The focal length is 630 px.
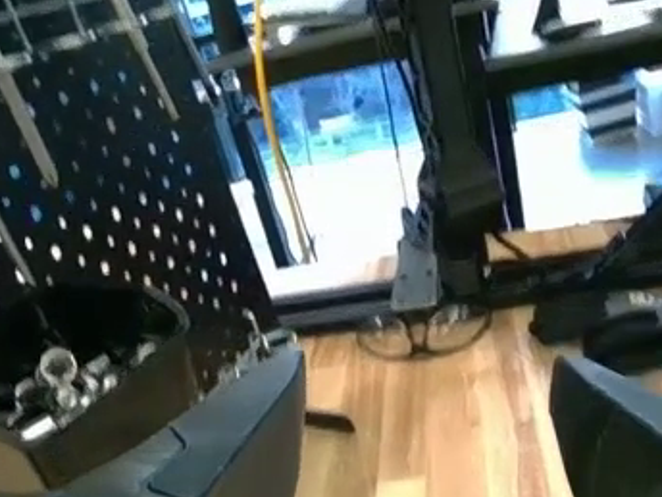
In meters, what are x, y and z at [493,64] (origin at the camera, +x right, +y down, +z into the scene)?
(0.226, -0.255, 0.868)

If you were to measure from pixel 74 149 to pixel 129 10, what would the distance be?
8.7cm

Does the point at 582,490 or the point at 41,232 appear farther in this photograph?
the point at 41,232

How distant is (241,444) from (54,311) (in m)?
0.295

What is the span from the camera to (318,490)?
1.644ft

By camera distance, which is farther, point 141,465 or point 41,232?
point 41,232

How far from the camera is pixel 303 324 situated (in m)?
0.714

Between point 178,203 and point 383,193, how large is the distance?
102.58 inches

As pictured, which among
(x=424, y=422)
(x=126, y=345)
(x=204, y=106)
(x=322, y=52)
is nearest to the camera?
(x=126, y=345)

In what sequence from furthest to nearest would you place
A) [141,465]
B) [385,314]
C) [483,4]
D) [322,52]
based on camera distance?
1. [322,52]
2. [483,4]
3. [385,314]
4. [141,465]

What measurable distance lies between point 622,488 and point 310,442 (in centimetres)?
50.4

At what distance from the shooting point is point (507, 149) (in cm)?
118.4

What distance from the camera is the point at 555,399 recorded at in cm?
9.9

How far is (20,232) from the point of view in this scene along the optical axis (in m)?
0.345

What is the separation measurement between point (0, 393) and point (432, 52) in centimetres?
44.3

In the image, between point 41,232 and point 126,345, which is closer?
point 126,345

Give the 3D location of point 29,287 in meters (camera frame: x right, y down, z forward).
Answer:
(-0.164, 0.022, 0.344)

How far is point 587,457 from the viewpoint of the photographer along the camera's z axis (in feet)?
0.282

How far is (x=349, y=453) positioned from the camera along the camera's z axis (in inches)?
20.83

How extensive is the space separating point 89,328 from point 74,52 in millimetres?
165

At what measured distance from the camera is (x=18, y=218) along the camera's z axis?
346 millimetres

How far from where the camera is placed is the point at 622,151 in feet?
9.232

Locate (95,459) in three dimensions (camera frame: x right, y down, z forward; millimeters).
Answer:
(-92, 83, 244)
